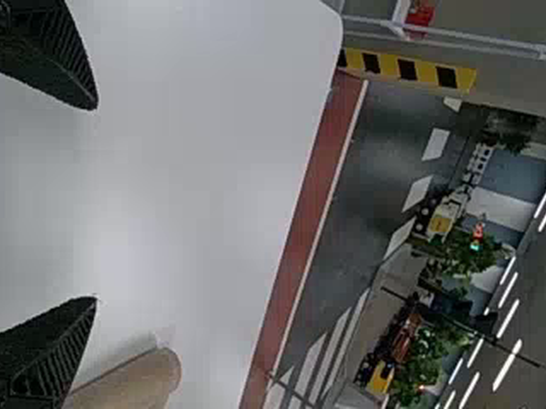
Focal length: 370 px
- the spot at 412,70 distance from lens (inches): 75.3
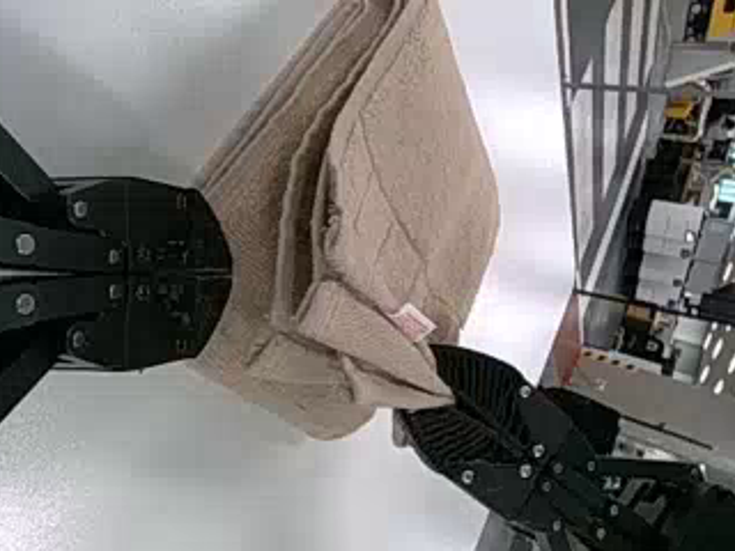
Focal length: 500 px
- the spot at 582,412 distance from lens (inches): 162.2
